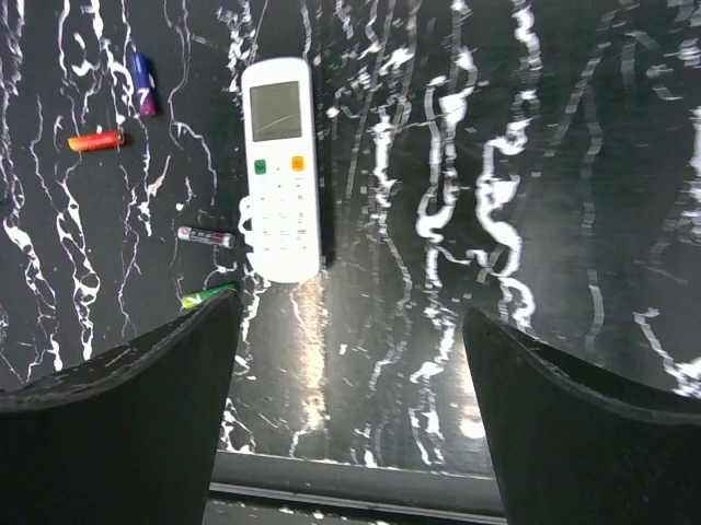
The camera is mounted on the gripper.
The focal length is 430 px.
### would 30 cm of forward travel leave the gripper short of the green battery at (x=188, y=298)
no

### Is the remote control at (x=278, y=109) less than 10 cm from the gripper's fingertips?
no

### How far in front of the end effector tip, along its axis, is the reddish battery at (x=111, y=139) in centimetres? Number only.
20.0

### Left or right: where is the green battery at (x=188, y=298) relative to the jaws?
left

### Looking at the image, how far left or right of the fingertips is the reddish battery at (x=111, y=139) in centimetres? Number only. Use signs: + is left.
+18.2

